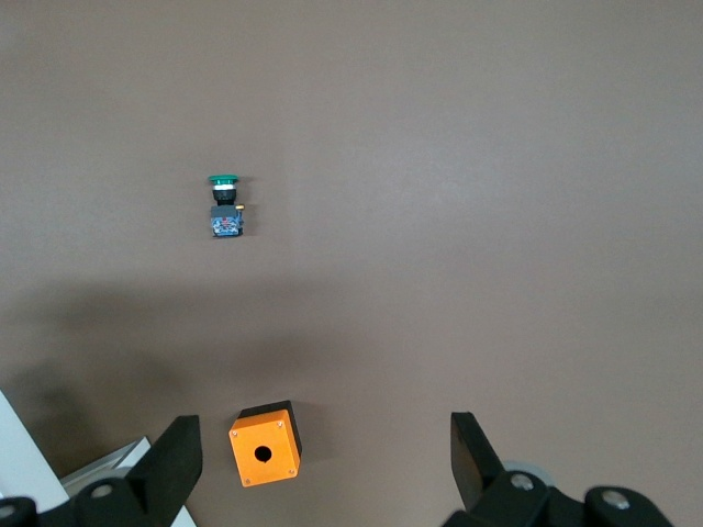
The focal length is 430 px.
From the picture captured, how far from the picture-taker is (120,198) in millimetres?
568

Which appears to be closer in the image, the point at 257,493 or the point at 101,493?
the point at 101,493

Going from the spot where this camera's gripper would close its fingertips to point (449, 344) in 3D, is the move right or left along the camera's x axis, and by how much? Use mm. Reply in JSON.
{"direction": "right", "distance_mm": 144}

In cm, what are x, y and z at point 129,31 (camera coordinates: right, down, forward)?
(-29.1, -30.3, 54.5)

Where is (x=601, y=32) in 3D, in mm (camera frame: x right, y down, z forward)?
(321, -303, 546)

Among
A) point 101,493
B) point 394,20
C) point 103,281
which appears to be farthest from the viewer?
point 103,281

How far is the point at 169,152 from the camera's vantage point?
0.561m

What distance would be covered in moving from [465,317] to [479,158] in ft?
0.709

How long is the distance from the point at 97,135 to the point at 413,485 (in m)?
0.654

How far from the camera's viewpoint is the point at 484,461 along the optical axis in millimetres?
115

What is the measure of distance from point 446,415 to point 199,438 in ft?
1.681

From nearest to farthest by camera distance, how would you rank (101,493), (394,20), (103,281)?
(101,493), (394,20), (103,281)

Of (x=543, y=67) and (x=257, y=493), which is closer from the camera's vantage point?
(x=543, y=67)

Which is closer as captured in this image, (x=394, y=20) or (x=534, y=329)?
(x=394, y=20)

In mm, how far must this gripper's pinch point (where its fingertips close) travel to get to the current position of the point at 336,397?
454

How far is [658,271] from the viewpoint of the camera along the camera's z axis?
0.580 metres

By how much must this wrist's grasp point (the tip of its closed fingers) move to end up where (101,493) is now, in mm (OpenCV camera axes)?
(-51, -4, -61)

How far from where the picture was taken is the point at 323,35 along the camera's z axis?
0.546 m

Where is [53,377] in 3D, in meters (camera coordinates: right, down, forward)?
(-0.424, 0.158, 0.593)

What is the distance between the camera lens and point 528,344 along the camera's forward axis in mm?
591

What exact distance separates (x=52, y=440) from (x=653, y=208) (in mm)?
901

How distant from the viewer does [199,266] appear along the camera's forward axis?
22.78 inches

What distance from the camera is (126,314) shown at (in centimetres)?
58.5

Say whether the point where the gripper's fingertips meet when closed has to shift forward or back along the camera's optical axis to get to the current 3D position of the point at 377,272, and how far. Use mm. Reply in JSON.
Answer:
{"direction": "forward", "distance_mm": 416}

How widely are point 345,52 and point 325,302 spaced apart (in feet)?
1.085

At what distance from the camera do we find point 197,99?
1.819 feet

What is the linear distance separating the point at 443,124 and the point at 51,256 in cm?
55.9
